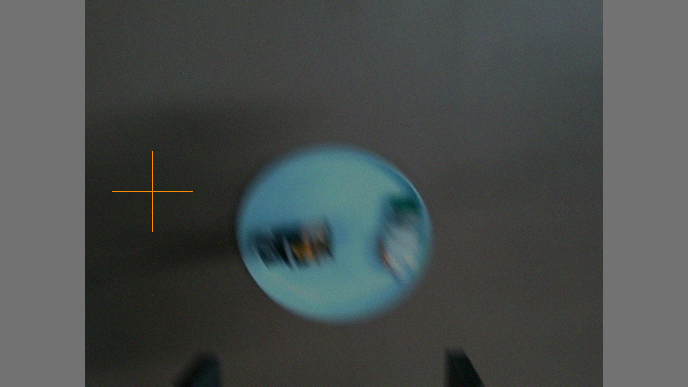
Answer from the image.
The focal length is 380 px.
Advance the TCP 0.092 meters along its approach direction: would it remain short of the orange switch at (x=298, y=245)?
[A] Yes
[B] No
[A]
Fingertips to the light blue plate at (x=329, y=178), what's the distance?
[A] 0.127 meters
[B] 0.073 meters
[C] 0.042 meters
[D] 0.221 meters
[D]
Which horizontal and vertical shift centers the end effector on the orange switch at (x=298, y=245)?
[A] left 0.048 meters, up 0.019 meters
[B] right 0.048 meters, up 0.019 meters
[A]
